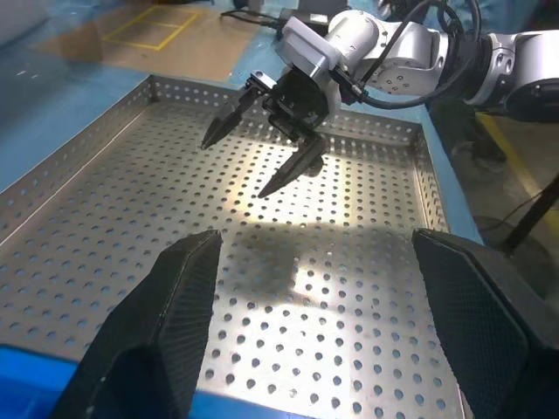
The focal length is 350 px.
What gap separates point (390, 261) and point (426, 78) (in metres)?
0.182

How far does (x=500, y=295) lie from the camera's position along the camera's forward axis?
0.065 metres

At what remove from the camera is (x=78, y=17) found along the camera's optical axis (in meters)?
0.748

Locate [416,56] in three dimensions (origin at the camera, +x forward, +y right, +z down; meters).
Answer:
(0.313, 0.126, -0.148)

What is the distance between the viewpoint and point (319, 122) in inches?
11.78

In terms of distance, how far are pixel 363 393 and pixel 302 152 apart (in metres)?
0.192

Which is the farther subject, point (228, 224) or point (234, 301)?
point (228, 224)

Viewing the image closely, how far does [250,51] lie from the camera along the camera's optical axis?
693 mm

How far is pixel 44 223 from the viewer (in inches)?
12.34

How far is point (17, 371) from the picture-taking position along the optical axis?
7.01 inches

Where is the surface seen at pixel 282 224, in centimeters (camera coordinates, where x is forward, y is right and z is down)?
(34.3, 0.1, 1.1)

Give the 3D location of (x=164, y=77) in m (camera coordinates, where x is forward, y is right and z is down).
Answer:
(0.482, -0.168, -0.198)

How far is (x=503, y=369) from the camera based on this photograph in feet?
0.206

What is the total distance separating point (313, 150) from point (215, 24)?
2.221 ft

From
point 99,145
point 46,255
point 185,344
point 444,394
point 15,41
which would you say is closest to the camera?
point 185,344

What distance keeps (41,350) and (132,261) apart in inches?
3.53

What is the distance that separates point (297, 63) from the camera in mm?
256

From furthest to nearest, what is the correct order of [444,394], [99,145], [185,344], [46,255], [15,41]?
1. [15,41]
2. [99,145]
3. [46,255]
4. [444,394]
5. [185,344]

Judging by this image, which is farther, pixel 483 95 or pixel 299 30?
pixel 483 95

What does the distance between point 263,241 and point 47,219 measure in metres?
0.206

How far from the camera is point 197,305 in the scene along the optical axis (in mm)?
79

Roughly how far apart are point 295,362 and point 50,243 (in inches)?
9.32

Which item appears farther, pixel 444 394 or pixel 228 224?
pixel 228 224
